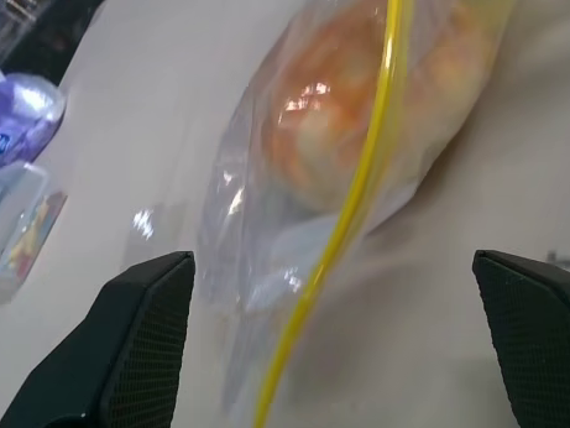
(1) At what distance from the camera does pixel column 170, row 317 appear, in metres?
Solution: Approximately 0.086 m.
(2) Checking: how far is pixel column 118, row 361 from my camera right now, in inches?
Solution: Somewhere near 2.5 in.
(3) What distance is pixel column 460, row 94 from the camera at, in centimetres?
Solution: I'd estimate 13.9 cm.
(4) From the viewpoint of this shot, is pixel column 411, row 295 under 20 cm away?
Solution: yes
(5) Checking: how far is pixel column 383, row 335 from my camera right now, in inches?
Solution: The camera is 5.7 in from pixel column 383, row 335.
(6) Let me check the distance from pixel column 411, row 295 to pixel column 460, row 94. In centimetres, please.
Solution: Straight line: 6.0 cm.
